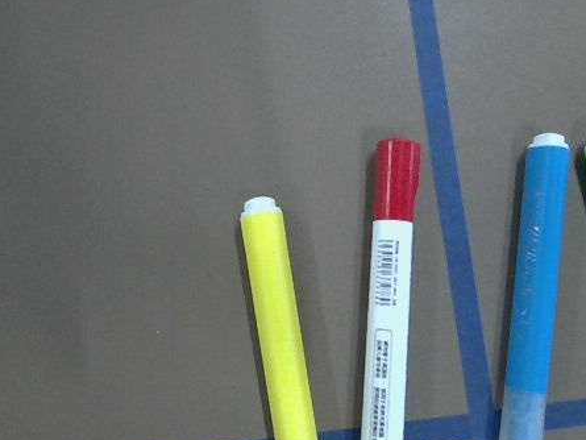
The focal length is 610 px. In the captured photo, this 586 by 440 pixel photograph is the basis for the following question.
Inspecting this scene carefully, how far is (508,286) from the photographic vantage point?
24.1cm

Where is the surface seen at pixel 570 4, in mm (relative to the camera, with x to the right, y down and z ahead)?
(115, -89, 254)

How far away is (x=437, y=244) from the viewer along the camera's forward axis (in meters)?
0.242

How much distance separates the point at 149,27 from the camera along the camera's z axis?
24.4 centimetres

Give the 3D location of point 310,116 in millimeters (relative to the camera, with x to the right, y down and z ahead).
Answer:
(7, -41, 244)

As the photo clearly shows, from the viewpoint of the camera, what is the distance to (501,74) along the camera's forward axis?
0.250 meters

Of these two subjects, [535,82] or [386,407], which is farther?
[535,82]

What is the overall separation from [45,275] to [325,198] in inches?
4.39

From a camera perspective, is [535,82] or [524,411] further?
[535,82]

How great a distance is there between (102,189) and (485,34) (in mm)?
166

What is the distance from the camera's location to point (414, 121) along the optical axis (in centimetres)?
24.6

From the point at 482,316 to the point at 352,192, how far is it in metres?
0.071

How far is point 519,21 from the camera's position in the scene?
0.252 meters

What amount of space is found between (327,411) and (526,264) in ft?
0.310

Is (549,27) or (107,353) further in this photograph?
(549,27)

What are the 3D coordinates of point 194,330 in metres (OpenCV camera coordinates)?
(-0.038, 0.042, 0.234)

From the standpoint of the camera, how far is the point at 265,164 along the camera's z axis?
0.242 metres

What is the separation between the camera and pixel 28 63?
0.240 meters

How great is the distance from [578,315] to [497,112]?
8.7 cm

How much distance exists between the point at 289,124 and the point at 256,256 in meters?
0.056

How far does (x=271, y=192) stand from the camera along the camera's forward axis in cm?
24.1
